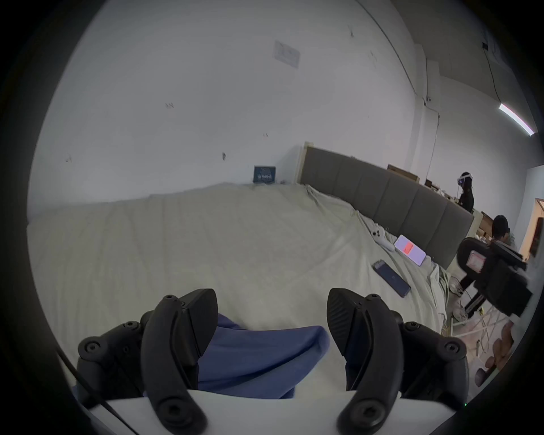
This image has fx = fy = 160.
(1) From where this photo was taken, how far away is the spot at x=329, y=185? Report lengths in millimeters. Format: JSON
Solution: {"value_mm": 955}
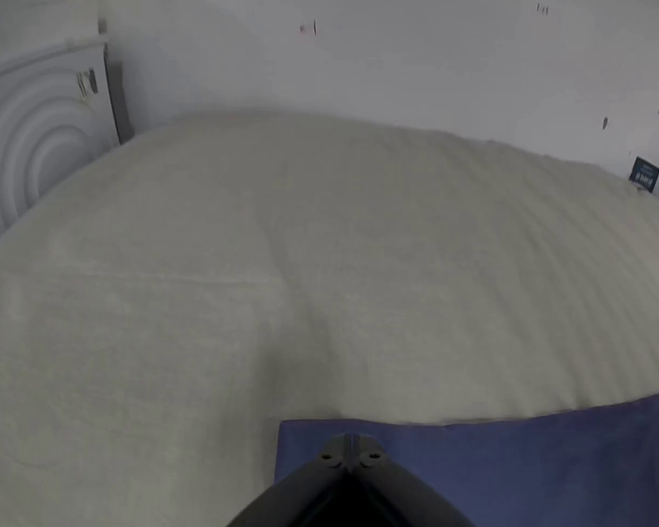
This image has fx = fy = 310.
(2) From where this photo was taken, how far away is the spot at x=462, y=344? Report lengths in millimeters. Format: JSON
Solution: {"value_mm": 202}
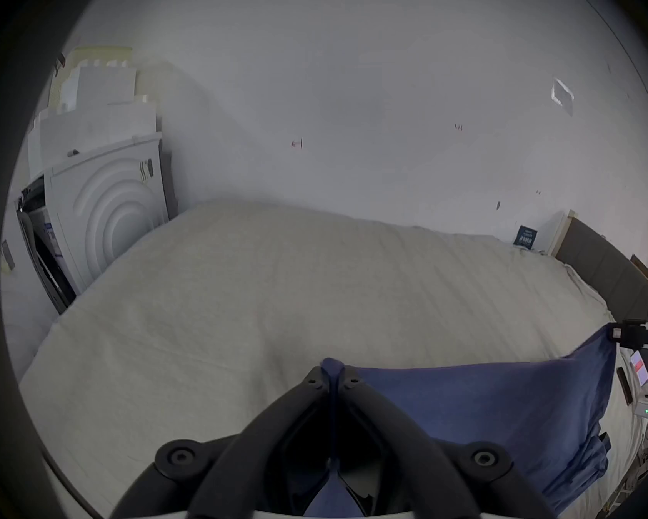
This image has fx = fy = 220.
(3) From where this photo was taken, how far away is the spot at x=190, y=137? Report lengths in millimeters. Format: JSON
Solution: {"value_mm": 767}
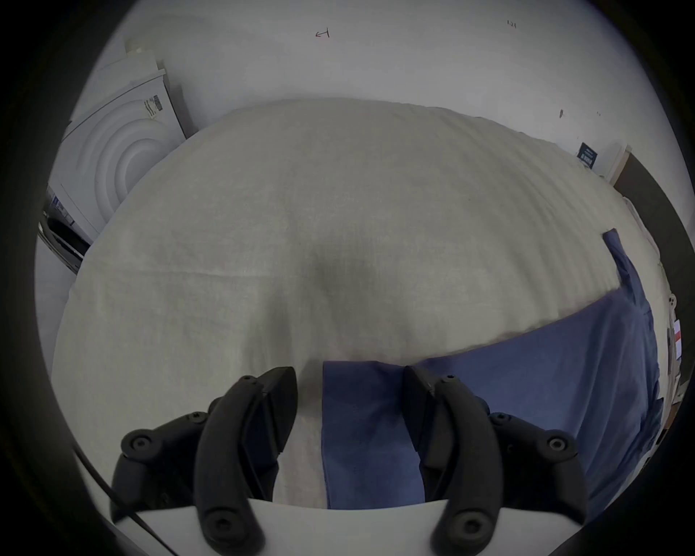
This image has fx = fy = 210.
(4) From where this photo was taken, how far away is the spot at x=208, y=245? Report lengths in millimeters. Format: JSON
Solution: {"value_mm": 169}
